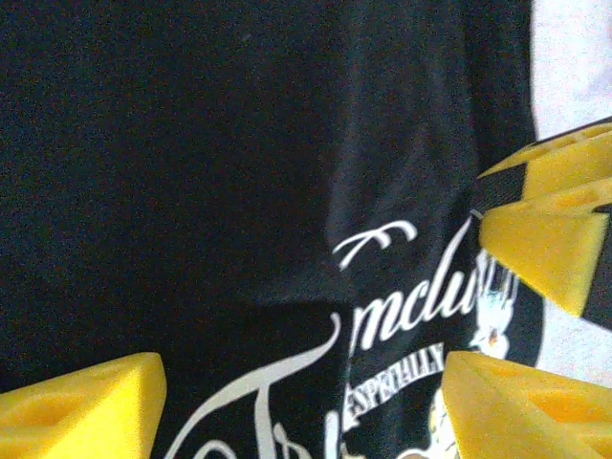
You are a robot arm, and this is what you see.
Need depth of the spot at pixel (x=164, y=231) from the camera. Answer in a sentence.

From where the picture was taken, the spot at pixel (x=164, y=231) is about 10.2 cm away.

what depth is the spot at pixel (x=298, y=52) at
Answer in a sentence.

The distance between the lens and the spot at pixel (x=298, y=52) is 12.2 cm.

Find the distance between the spot at pixel (x=360, y=61) and the camera. Answer in a sentence.

The spot at pixel (x=360, y=61) is at a depth of 13.5 cm.

